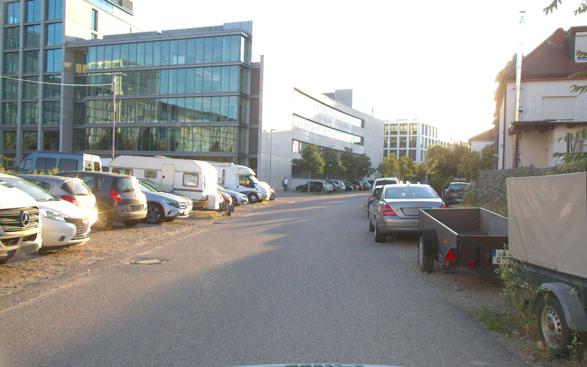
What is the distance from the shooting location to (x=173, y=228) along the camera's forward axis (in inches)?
625

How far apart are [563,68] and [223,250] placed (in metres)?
18.7

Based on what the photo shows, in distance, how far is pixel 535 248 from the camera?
204 inches

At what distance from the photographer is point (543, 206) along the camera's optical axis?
498 cm

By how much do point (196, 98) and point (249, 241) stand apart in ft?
165

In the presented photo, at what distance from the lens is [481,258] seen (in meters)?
7.05

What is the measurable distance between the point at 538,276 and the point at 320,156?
63.1 meters

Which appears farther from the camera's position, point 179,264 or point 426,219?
point 426,219

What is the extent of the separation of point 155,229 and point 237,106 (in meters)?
44.4

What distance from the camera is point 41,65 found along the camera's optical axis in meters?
68.8

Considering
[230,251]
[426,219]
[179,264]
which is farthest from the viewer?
[230,251]

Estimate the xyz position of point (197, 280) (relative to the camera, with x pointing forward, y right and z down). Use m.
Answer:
(7.79, -1.59, 1.51)

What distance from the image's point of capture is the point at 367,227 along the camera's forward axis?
1717 cm

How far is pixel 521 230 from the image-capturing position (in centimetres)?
549

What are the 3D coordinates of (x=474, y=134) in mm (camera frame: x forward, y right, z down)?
(50943, 18213, -4579)

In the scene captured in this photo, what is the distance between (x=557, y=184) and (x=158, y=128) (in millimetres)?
61573

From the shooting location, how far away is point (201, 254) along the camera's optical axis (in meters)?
10.5

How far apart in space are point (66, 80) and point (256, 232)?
6255 cm

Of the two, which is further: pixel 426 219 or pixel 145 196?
pixel 145 196

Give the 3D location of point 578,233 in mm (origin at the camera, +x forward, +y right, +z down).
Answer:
(4400, 2496, 449)

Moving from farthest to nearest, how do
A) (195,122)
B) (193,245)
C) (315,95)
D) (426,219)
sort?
1. (315,95)
2. (195,122)
3. (193,245)
4. (426,219)

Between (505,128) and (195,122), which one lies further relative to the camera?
(195,122)

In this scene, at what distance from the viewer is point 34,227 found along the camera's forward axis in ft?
26.3
